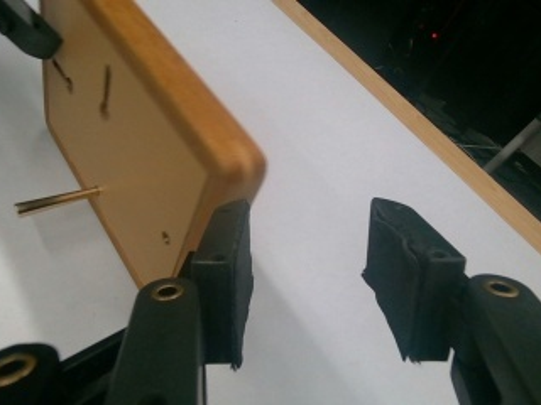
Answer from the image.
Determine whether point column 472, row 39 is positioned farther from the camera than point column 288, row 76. Yep.
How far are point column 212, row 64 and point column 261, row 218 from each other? I'd say 7.3 in.
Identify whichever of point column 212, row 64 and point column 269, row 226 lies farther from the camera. Point column 212, row 64 is farther.
